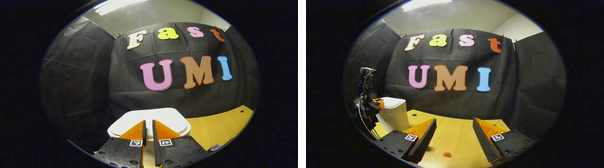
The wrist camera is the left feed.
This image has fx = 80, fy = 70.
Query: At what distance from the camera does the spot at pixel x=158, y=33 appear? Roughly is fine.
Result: ~0.65m
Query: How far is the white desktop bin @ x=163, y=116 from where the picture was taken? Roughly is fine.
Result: ~0.21m
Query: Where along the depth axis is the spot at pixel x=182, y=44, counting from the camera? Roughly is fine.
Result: ~0.57m
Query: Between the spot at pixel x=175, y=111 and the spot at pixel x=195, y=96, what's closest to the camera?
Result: the spot at pixel x=175, y=111
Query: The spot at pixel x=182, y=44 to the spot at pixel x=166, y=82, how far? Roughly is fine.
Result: ~0.47m
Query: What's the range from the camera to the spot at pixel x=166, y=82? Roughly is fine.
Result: ~0.64m
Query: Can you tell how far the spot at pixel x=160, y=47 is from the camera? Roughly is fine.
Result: ~0.64m
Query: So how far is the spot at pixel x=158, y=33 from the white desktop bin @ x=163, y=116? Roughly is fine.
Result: ~0.88m
